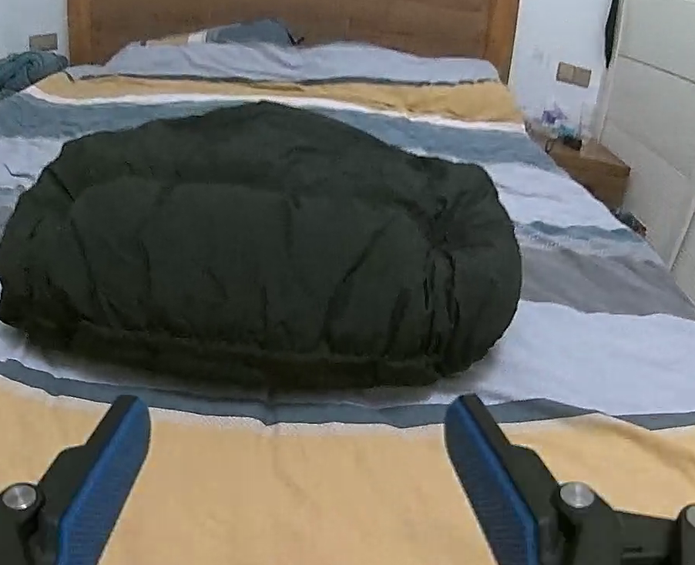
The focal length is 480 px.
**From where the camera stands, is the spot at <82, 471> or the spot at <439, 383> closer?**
spot at <82, 471>

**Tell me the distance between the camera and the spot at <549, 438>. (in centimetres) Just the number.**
38.4

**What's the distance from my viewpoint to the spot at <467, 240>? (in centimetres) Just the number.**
43.9

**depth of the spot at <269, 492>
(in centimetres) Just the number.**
31.9

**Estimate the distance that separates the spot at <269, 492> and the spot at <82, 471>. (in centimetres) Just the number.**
27.1

